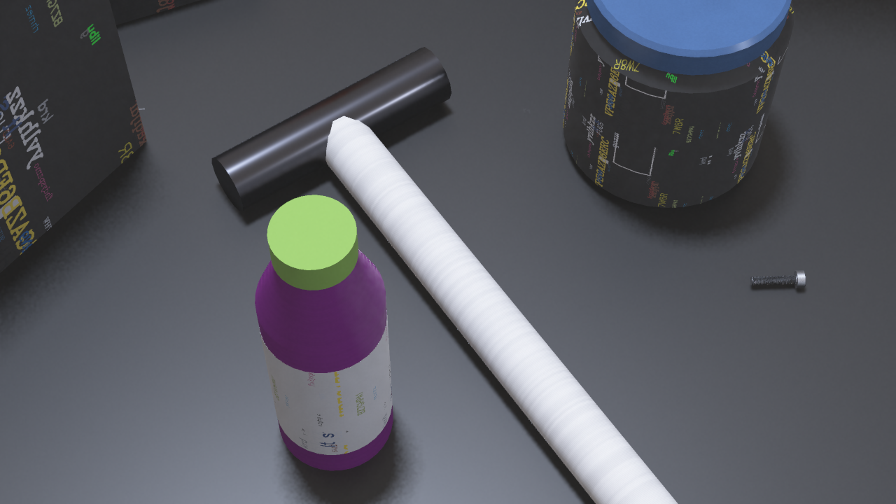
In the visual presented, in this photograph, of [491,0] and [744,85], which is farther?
[491,0]

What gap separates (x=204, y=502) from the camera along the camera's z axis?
62.9 cm

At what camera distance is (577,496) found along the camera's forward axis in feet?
2.069

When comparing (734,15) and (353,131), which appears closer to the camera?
(734,15)

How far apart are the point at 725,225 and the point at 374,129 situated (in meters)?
0.161

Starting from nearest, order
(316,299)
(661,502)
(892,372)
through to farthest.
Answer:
(316,299) < (661,502) < (892,372)

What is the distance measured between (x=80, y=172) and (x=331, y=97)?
0.115 metres

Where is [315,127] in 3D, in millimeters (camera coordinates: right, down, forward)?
(-58, -55, 696)

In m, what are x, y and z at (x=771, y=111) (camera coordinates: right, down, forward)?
(0.150, -0.065, 0.733)

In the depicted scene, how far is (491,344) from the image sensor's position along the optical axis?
0.642m

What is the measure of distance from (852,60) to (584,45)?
6.70 inches

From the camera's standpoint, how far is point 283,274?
0.531 metres

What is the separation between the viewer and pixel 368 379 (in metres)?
0.584

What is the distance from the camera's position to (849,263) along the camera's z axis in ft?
2.262

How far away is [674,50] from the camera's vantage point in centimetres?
61.5

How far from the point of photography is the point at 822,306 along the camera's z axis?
26.68 inches

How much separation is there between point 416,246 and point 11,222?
17.2 centimetres
